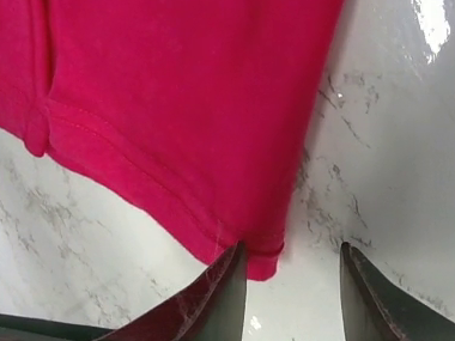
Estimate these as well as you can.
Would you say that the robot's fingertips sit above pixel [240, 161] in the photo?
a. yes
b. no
b.
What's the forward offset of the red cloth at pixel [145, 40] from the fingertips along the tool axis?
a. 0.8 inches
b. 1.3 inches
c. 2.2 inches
c.
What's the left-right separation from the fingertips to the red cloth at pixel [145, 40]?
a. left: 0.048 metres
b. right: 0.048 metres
a.
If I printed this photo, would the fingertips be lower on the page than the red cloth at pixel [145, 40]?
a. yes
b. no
a.
